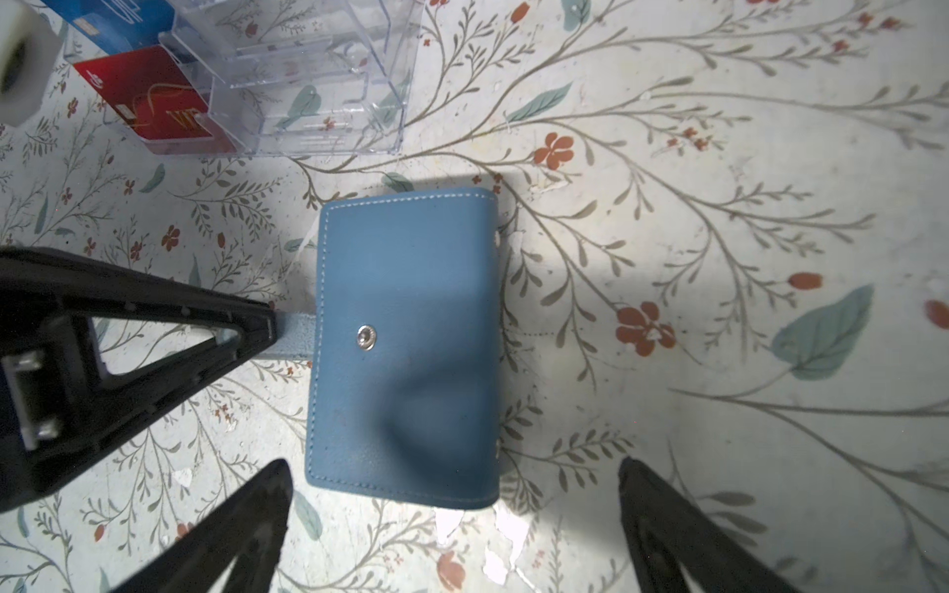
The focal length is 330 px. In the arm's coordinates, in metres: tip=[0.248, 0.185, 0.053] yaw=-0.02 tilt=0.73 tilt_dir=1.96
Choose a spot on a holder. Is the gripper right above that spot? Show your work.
Holder: pixel (406, 349)
Going straight down, the gripper lands at: (470, 462)
Error right in the picture ≈ -0.022 m
Error up in the picture ≈ 0.035 m
Picture right, in the arm's axes = (cos(yaw), sin(yaw)) = (cos(-0.02), sin(-0.02)) = (1.000, -0.020)
Picture up, in the arm's axes = (-sin(yaw), cos(yaw)) = (0.020, 1.000)
Move = error right * picture right + error up * picture up = -0.022 * (1.000, -0.020) + 0.035 * (0.020, 1.000) = (-0.021, 0.035) m
New position = tip + move = (0.248, 0.185) + (-0.021, 0.035) = (0.227, 0.220) m
Distance to move = sqrt((-0.021)^2 + 0.035^2) = 0.041 m
Lined up (within 0.02 m)? 0.041 >= 0.02, so no
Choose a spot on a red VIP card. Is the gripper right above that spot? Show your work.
Red VIP card: pixel (153, 103)
Going straight down, the gripper lands at: (470, 462)
Error right in the picture ≈ -0.188 m
Error up in the picture ≈ 0.170 m
Picture right, in the arm's axes = (cos(yaw), sin(yaw)) = (cos(-0.02), sin(-0.02)) = (1.000, -0.020)
Picture up, in the arm's axes = (-sin(yaw), cos(yaw)) = (0.020, 1.000)
Move = error right * picture right + error up * picture up = -0.188 * (1.000, -0.020) + 0.170 * (0.020, 1.000) = (-0.185, 0.174) m
New position = tip + move = (0.248, 0.185) + (-0.185, 0.174) = (0.063, 0.359) m
Distance to move = sqrt((-0.185)^2 + 0.174^2) = 0.254 m
Lined up (within 0.02 m)? 0.254 >= 0.02, so no
